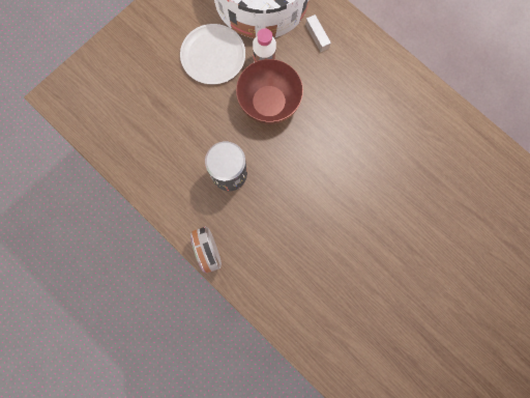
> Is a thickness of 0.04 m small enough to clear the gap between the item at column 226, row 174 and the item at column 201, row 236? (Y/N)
Y.
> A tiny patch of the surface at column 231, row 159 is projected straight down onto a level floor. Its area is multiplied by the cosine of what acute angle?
Roughly 0 deg.
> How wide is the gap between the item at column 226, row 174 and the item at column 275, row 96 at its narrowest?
Roughly 0.08 m.
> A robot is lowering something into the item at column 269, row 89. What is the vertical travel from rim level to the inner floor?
Roughly 0.05 m.
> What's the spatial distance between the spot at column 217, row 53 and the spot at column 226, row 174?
Roughly 0.32 m.
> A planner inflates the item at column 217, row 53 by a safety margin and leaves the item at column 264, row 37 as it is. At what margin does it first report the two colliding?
Roughly 0.02 m.
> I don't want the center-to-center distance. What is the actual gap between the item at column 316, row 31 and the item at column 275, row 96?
Roughly 0.10 m.
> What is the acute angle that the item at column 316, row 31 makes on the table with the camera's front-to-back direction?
Roughly 30 deg.
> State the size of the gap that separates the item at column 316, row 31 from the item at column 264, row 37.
Roughly 0.10 m.
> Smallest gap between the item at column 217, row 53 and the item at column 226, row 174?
Roughly 0.16 m.
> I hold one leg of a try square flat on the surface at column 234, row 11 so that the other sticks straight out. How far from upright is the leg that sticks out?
Roughly 89 deg.
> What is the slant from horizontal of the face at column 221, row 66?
Roughly 0 deg.
